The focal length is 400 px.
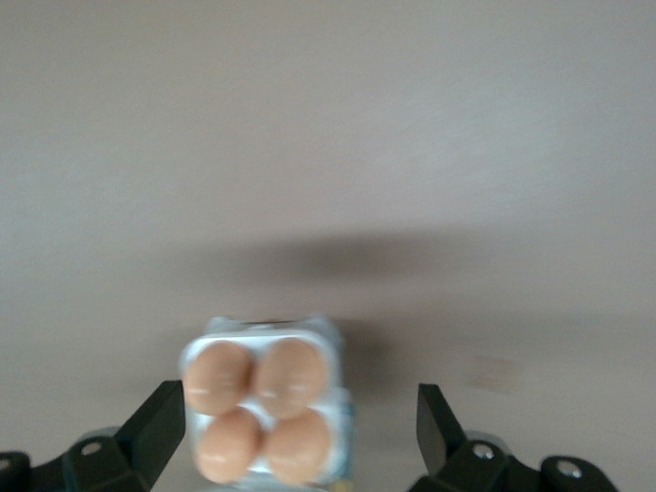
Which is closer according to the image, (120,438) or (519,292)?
(120,438)

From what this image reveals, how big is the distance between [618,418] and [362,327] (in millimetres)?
170

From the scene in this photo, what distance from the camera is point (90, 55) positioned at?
28.8 cm

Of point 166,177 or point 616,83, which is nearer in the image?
point 616,83

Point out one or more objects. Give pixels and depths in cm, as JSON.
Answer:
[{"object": "box", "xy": [338, 354], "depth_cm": 27.4}]

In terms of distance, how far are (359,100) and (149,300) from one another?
0.697 feet

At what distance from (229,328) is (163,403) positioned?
0.461 ft

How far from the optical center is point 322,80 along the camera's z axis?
258 millimetres

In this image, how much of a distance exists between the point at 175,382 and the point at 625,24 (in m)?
0.295

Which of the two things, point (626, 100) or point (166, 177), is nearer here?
point (626, 100)

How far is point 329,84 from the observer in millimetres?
258

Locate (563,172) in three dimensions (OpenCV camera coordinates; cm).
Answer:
(14.0, -4.5, 23.8)

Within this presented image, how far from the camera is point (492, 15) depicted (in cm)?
23.5

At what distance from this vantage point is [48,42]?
0.293 m

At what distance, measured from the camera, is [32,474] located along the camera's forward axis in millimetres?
102

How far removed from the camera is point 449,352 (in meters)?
0.263

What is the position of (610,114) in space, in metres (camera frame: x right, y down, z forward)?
(0.163, -0.078, 0.229)

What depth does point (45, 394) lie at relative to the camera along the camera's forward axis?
330 mm
